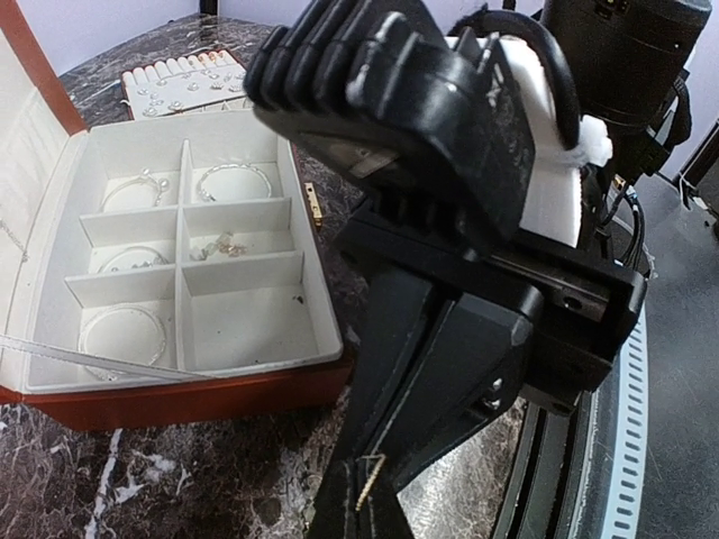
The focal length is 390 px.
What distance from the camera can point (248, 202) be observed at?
264mm

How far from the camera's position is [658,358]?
280mm

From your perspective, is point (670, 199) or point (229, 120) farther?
point (670, 199)

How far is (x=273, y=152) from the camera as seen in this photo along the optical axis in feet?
1.09

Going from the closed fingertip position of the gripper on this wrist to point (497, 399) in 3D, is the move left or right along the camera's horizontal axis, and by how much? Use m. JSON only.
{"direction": "right", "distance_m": 0.046}

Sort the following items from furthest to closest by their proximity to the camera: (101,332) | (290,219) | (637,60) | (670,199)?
(670,199) → (290,219) → (101,332) → (637,60)

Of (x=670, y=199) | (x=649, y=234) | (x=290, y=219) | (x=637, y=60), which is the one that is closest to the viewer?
(x=637, y=60)

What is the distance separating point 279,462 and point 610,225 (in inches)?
17.10

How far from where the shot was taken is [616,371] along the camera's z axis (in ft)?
0.87

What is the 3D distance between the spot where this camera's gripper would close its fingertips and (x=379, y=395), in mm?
23

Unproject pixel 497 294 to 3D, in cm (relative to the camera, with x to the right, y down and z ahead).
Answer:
(3.9, 0.6, 9.7)

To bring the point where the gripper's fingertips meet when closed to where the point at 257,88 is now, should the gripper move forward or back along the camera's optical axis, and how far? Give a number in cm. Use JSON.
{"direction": "back", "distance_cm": 3.9}

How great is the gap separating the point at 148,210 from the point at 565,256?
9.98 inches

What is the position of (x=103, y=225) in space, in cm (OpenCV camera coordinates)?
(-17.9, -3.3, 24.0)

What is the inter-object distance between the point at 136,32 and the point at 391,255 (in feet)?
2.43

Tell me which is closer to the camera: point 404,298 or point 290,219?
point 404,298

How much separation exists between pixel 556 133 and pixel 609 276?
0.04 meters

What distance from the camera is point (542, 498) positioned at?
0.661ft

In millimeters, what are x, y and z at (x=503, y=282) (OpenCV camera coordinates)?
(42, 3, 99)

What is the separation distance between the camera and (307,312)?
0.26m

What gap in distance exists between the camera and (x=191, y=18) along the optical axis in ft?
1.95

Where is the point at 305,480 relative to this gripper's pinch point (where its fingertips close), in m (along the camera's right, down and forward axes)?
(-0.028, 0.064, 0.102)

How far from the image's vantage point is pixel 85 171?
0.794 feet

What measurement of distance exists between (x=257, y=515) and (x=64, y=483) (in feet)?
0.39

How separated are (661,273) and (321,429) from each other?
423 mm

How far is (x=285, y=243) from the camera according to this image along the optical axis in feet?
0.95

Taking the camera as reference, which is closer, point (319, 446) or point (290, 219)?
point (319, 446)
